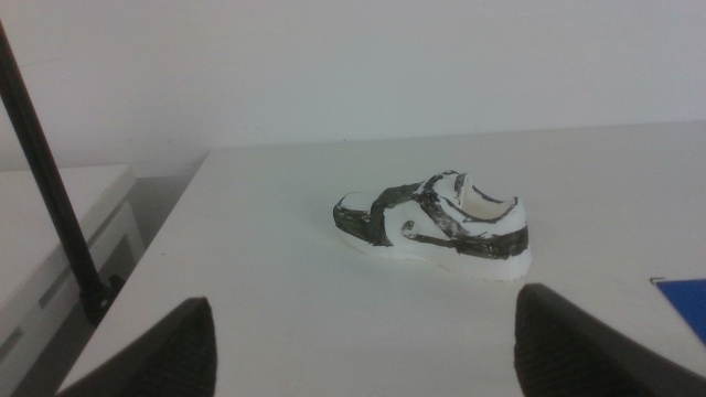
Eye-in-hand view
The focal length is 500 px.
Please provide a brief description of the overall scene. A pale tabletop stands against a plain, light-coloured wall, with a single item of footwear resting on it. A dark pole slants along the left side near another pale surface, and part of a blue object is visible at the right edge. Two dark, blurred gripper fingers appear in the foreground.
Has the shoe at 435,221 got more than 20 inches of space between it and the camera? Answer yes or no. no
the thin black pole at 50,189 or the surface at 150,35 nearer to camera the thin black pole at 50,189
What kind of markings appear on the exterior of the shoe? Irregular black streaks and bands
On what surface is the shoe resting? On the pale tabletop
